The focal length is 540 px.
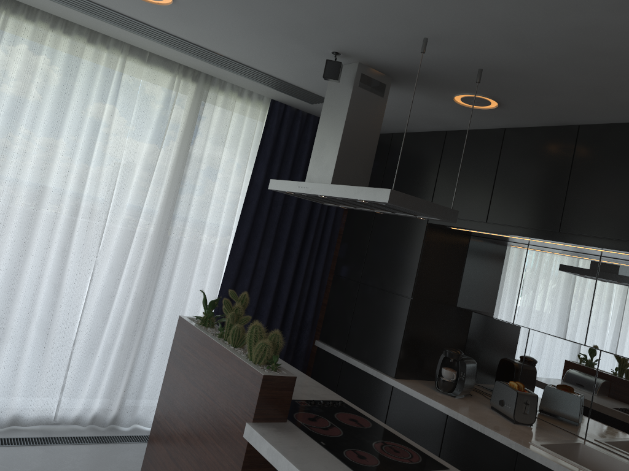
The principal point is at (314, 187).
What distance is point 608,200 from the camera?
112 inches

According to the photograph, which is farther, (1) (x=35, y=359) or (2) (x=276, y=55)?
(1) (x=35, y=359)

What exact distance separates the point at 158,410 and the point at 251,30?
219 cm

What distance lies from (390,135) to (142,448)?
9.45 feet

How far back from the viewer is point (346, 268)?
14.6ft

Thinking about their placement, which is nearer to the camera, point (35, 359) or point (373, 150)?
point (373, 150)

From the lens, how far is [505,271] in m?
3.79

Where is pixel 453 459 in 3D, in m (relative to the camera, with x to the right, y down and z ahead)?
(0.82, 1.63, 3.23)

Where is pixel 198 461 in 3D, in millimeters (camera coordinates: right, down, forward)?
(-556, 1319, 2604)

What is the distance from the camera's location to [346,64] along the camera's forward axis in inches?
117

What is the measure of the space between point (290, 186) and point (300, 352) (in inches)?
81.4

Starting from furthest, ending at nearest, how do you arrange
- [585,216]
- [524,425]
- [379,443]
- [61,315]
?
[61,315], [524,425], [585,216], [379,443]

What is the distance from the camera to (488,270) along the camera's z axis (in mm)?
3913

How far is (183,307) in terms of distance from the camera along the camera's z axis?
393 centimetres

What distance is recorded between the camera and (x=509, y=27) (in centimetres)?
212

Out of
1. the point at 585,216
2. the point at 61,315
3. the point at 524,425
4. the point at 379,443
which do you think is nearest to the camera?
the point at 379,443

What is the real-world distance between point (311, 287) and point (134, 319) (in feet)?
4.81

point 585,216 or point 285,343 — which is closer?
point 585,216

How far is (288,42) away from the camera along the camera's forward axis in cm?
284

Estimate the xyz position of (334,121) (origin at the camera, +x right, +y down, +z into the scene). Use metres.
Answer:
(0.11, -0.36, 2.95)

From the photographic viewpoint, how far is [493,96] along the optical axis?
2.96 meters

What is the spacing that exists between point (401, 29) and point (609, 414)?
2.60 metres

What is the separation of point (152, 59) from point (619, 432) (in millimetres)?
3760
